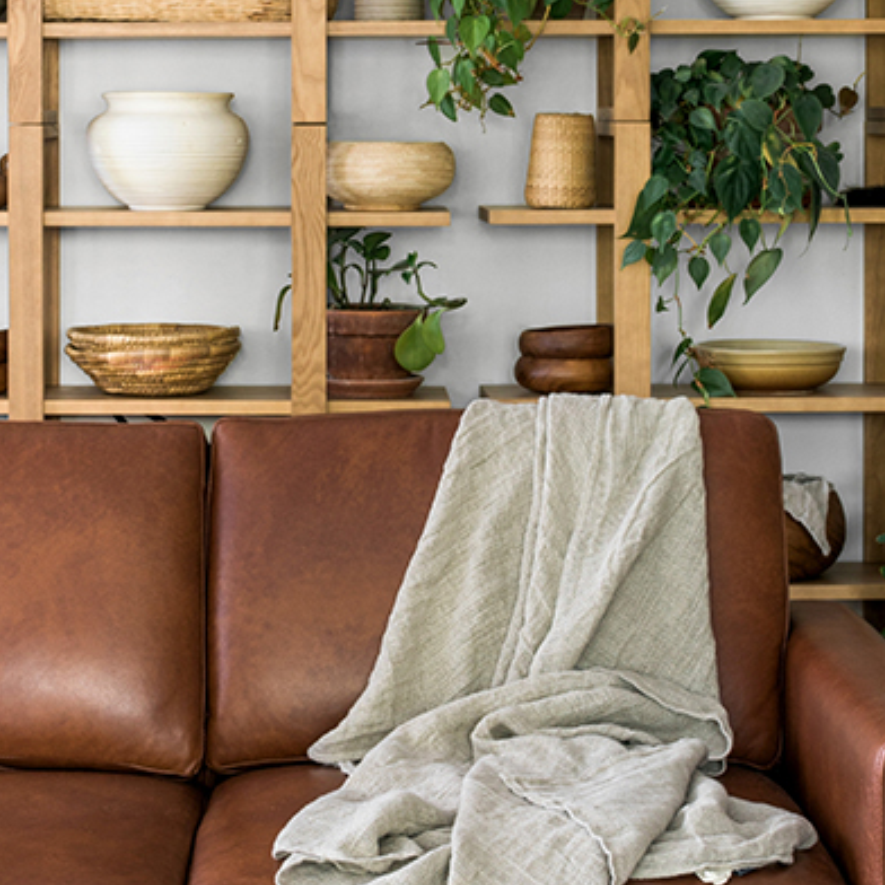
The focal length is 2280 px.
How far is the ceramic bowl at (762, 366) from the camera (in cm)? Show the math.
Edges: (696, 357), (844, 357)
True span ≈ 25.6 cm
Apparent span = 844 - 696 = 148 px
Distance from the camera = focal length · true span / apparent span = 2280 · 25.6 / 148 = 394.4 cm
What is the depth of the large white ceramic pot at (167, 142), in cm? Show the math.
Edges: (87, 148), (248, 148)
True span ≈ 27.8 cm
Apparent span = 248 - 87 = 161 px
Distance from the camera = focal length · true span / apparent span = 2280 · 27.8 / 161 = 393.7 cm
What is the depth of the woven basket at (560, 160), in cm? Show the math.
Edges: (560, 113), (560, 207)
True span ≈ 16.5 cm
Apparent span = 207 - 113 = 94 px
Distance from the camera = focal length · true span / apparent span = 2280 · 16.5 / 94 = 400.2 cm
